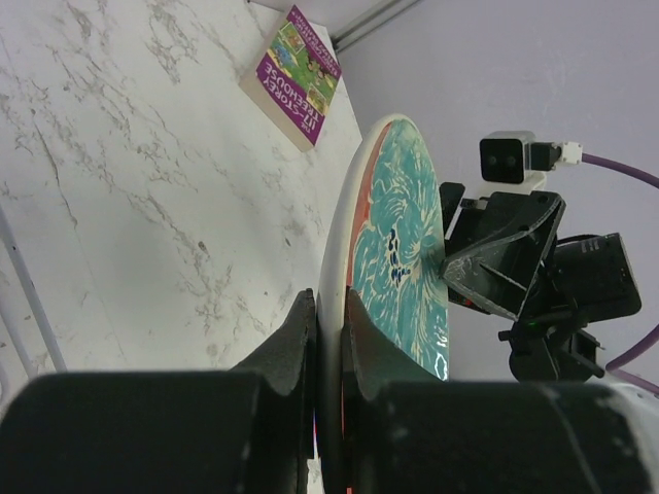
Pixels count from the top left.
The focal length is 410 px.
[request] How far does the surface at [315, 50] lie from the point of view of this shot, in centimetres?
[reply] approximately 63.2 cm
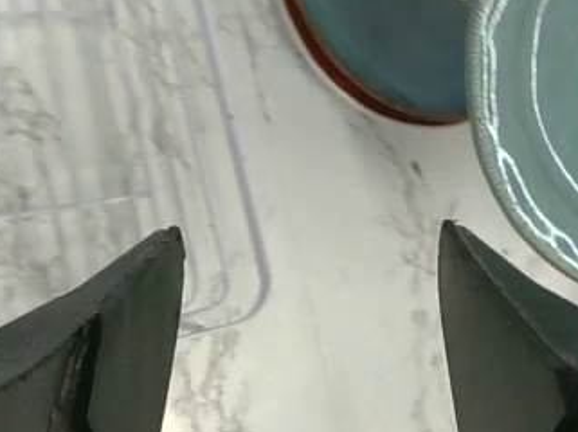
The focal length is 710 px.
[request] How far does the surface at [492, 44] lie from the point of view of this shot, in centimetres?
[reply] approximately 29.5 cm
